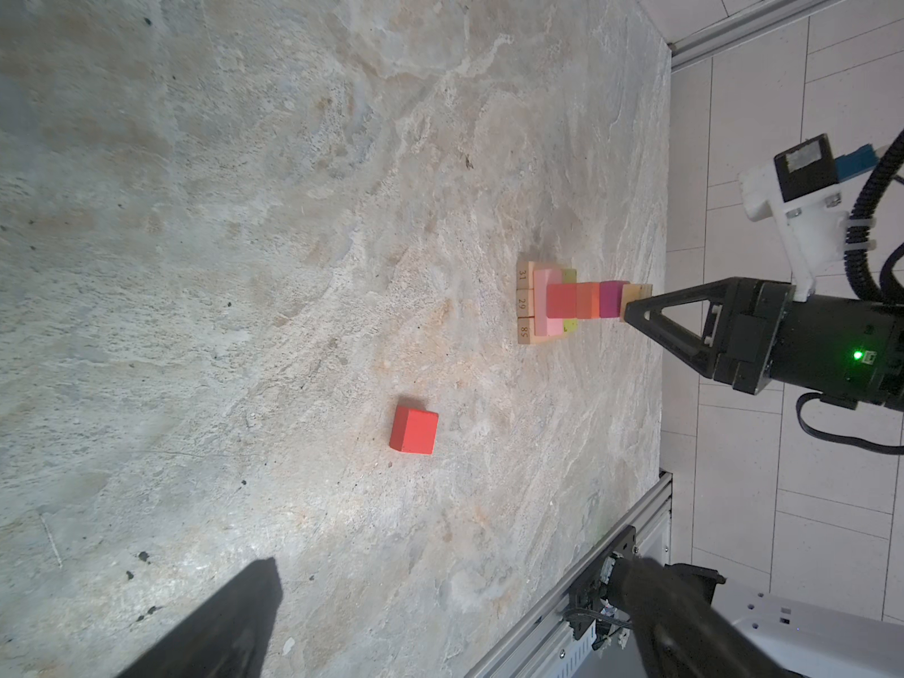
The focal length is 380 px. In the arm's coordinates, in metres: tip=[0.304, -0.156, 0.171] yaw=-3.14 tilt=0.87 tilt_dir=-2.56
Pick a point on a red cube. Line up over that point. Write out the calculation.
Red cube: pixel (413, 422)
Where the gripper would land: (240, 454)
Error right in the image ≈ 0.109 m
Error up in the image ≈ 0.003 m
Image right, in the arm's axes = (cos(yaw), sin(yaw)) = (cos(-3.14), sin(-3.14)) = (-1.000, -0.002)
Image up, in the arm's axes = (-sin(yaw), cos(yaw)) = (0.002, -1.000)
Move = error right · image right + error up · image up = 0.109 · (-1.000, -0.002) + 0.003 · (0.002, -1.000) = (-0.109, -0.003) m
New position = tip + move = (0.304, -0.156) + (-0.109, -0.003) = (0.195, -0.159) m
Distance to move = √((-0.109)² + (-0.003)²) = 0.109 m
Lined up before the move (within 0.02 m)? 0.109 ≥ 0.02, so no
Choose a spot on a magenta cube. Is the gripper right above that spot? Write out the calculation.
Magenta cube: pixel (613, 286)
Where the gripper would land: (240, 454)
Error right in the image ≈ 0.300 m
Error up in the image ≈ 0.109 m
Image right, in the arm's axes = (cos(yaw), sin(yaw)) = (cos(-3.14), sin(-3.14)) = (-1.000, -0.002)
Image up, in the arm's axes = (-sin(yaw), cos(yaw)) = (0.002, -1.000)
Move = error right · image right + error up · image up = 0.300 · (-1.000, -0.002) + 0.109 · (0.002, -1.000) = (-0.300, -0.110) m
New position = tip + move = (0.304, -0.156) + (-0.300, -0.110) = (0.004, -0.266) m
Distance to move = √((-0.300)² + (-0.110)²) = 0.320 m
Lined up (within 0.02 m)? 0.320 ≥ 0.02, so no
